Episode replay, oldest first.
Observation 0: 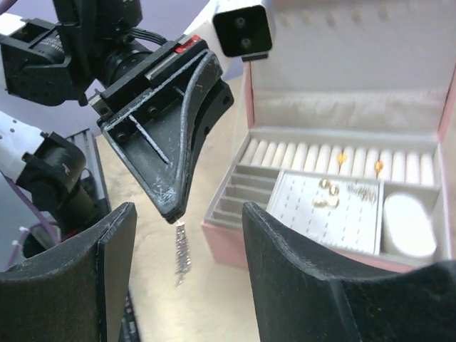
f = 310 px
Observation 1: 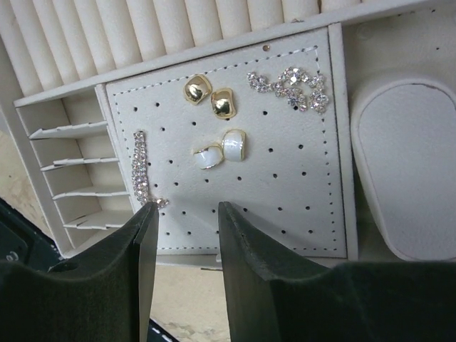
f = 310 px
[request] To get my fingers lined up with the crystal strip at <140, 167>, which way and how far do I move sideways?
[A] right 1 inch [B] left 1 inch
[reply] B
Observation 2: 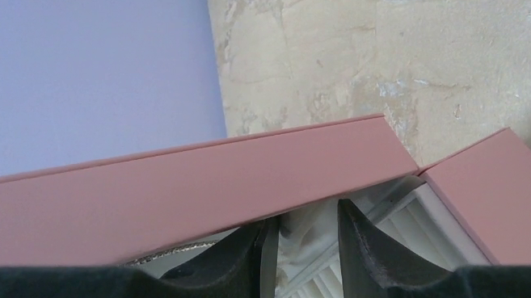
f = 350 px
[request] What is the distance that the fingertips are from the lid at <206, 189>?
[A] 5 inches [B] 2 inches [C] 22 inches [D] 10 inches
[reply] B
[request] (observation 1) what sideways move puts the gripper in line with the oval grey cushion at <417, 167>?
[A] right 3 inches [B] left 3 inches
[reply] A
